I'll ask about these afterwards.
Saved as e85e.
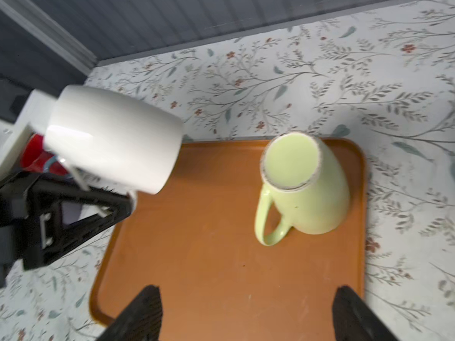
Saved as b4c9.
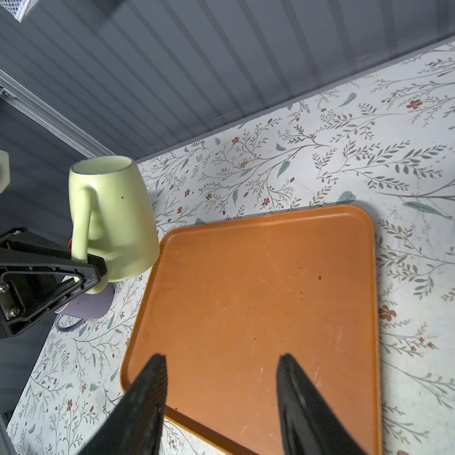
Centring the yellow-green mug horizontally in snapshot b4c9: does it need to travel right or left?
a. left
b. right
b. right

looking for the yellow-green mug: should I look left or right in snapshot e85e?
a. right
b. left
a. right

